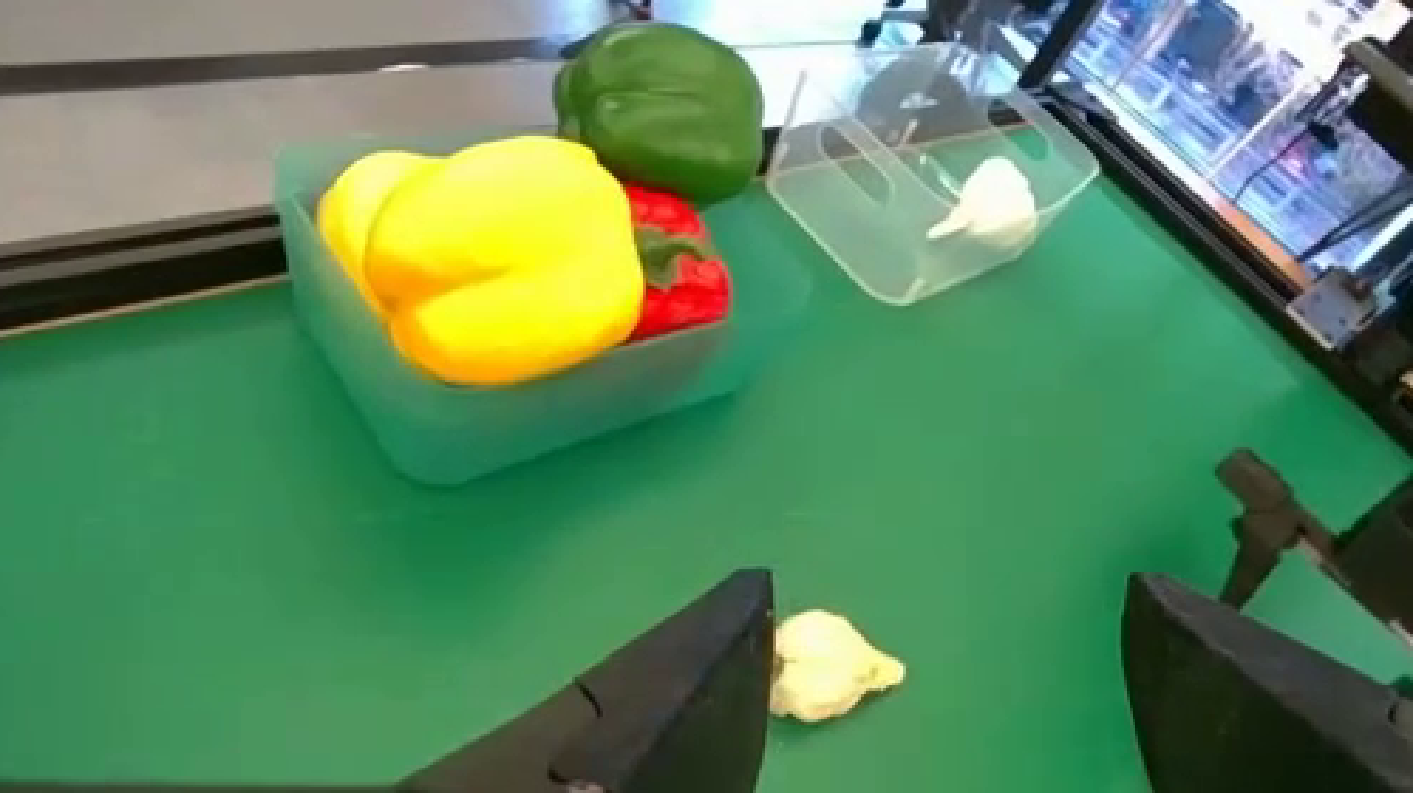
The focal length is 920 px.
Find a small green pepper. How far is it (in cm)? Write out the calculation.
Position in the image: (655, 92)
Edge pixels: (560, 76), (761, 135)
Apparent span = √((761 - 560)² + (135 - 76)²) = 209 px
Actual span ≈ 8.5 cm
Distance from the camera = focal length · actual span / apparent span = 920 · 8.5 / 209 = 37.4 cm
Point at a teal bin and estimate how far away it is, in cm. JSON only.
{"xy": [454, 431], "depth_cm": 32.1}
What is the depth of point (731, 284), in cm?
40.5
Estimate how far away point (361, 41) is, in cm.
181.8
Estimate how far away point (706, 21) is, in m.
2.525
